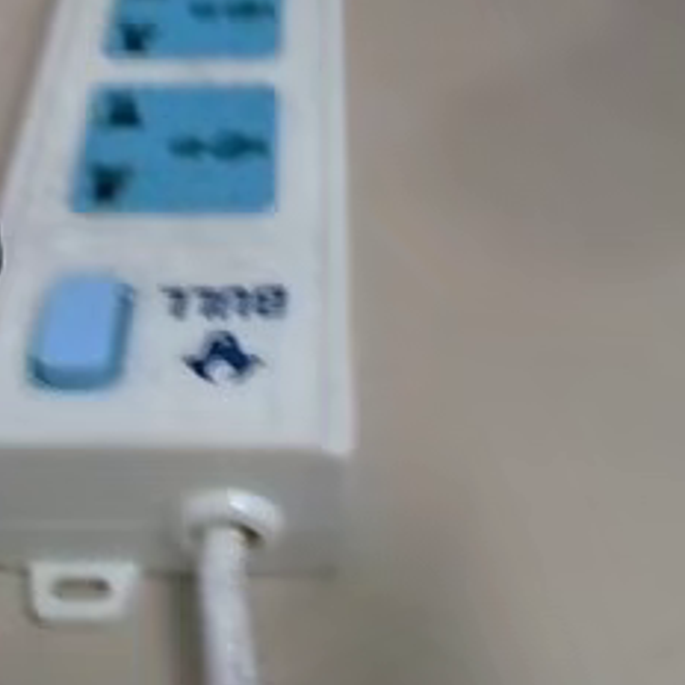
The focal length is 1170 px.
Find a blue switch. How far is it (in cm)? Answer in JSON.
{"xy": [81, 335], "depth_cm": 16.1}
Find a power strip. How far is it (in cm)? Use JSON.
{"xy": [166, 370], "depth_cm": 16.0}
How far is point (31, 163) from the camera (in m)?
0.19
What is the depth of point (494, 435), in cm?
19.4
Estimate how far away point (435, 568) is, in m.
0.18
